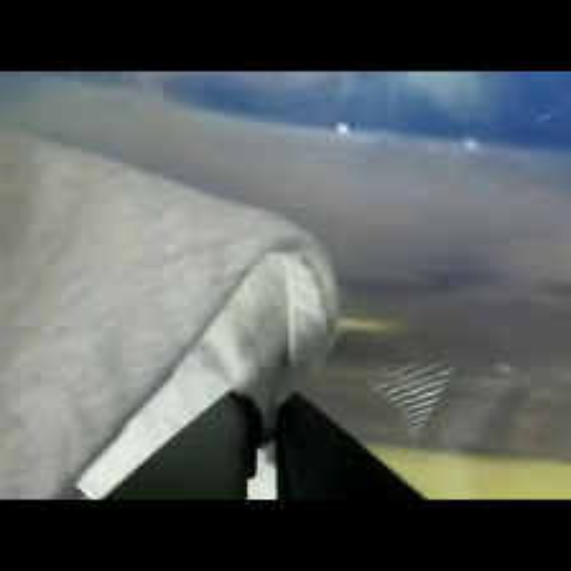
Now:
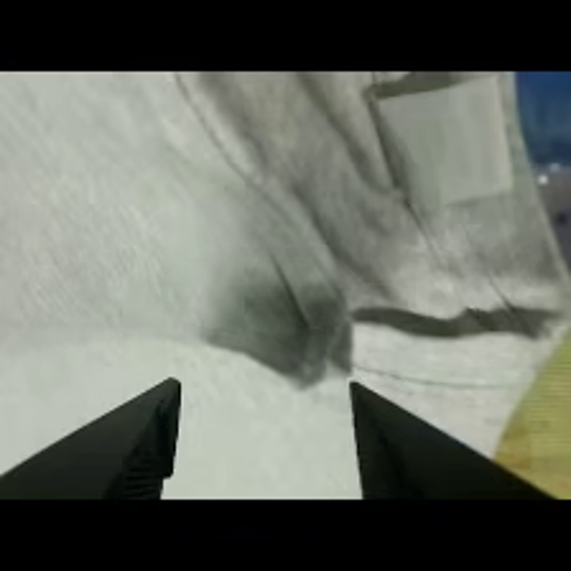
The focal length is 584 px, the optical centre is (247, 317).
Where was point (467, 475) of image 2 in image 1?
on the gripper
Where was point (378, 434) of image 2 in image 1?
on the gripper
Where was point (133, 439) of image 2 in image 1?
on the gripper
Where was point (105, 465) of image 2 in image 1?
on the gripper
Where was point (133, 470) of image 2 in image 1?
on the gripper
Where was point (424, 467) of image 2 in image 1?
on the gripper
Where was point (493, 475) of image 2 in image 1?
on the gripper
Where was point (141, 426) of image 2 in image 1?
on the gripper
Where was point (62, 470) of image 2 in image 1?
on the gripper
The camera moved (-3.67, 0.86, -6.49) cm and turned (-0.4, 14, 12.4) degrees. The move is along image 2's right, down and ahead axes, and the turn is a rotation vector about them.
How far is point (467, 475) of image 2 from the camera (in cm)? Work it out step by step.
Match in image 1: it moves with the camera, so can't triangulate
Depth by eye ~ 10.7 cm
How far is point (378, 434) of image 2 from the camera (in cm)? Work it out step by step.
Match in image 1: it moves with the camera, so can't triangulate
Depth by eye ~ 13.6 cm
